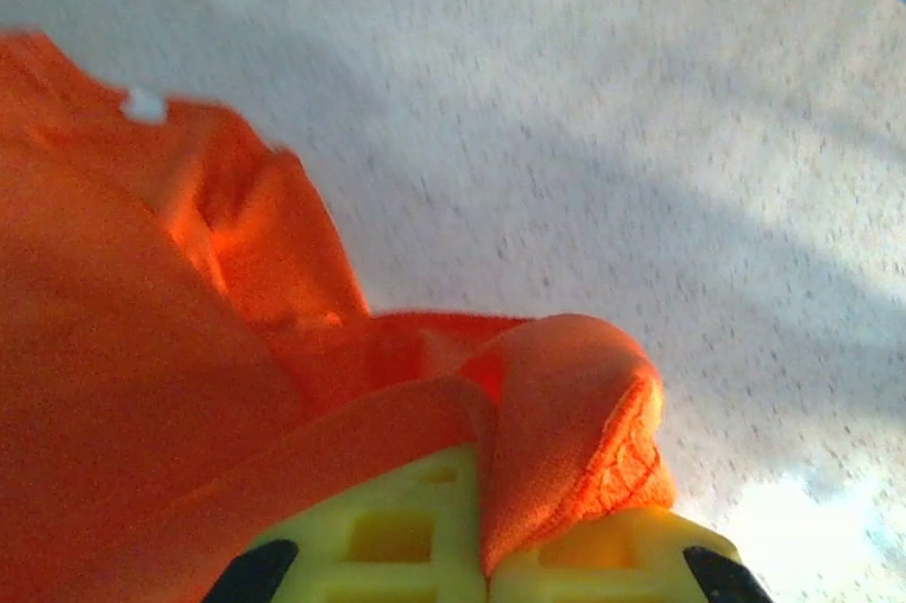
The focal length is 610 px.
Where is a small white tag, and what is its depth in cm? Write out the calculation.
Location: (144, 108)
Endpoints: (124, 102), (166, 110)
Apparent size = sqrt((166 - 124)^2 + (110 - 102)^2) = 43 px
Actual size: about 2.5 cm
Distance = focal length * actual size / apparent size = 610 * 2.5 / 43 = 35.5 cm
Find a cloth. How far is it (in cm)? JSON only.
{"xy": [192, 375], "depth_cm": 28.4}
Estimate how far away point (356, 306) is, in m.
0.332
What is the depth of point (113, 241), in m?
0.302
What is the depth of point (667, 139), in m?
0.407
